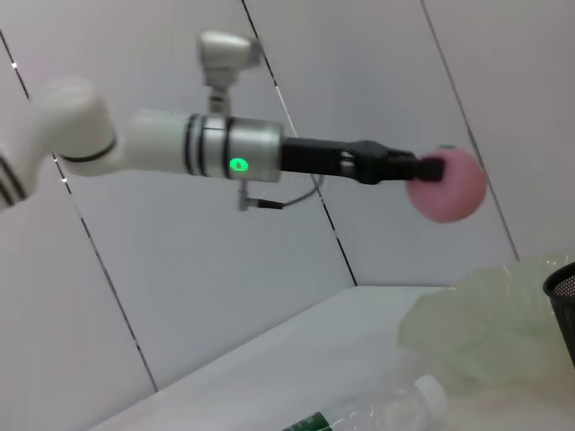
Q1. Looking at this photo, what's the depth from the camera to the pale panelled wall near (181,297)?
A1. approximately 93.4 centimeters

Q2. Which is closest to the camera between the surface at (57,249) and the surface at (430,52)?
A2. the surface at (430,52)

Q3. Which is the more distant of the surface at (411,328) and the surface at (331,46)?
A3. the surface at (331,46)

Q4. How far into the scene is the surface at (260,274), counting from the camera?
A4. approximately 99.7 centimeters

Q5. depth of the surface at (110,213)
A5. approximately 89.5 centimeters

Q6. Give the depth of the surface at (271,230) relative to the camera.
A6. approximately 101.1 centimeters

